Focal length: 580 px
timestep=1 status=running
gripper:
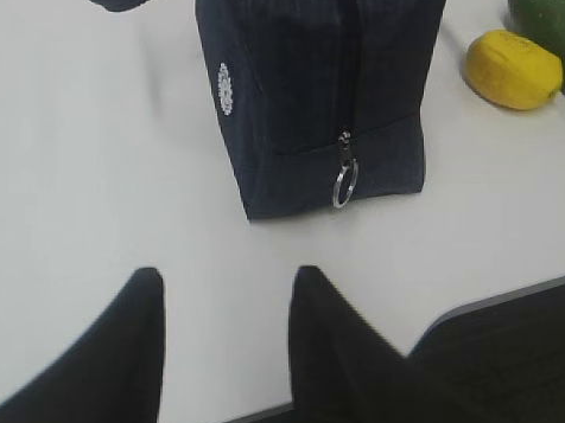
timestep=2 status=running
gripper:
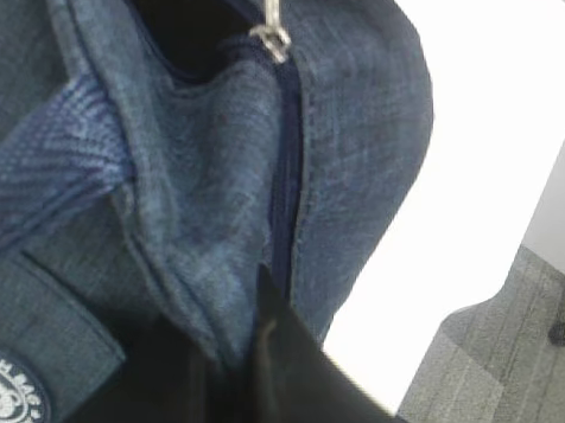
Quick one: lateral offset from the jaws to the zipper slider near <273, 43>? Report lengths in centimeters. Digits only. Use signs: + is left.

-0.9

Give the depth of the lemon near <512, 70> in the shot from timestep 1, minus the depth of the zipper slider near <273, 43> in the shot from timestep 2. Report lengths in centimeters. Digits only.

32.7

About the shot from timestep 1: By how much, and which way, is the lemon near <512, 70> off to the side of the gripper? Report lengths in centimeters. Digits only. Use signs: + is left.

-21.9

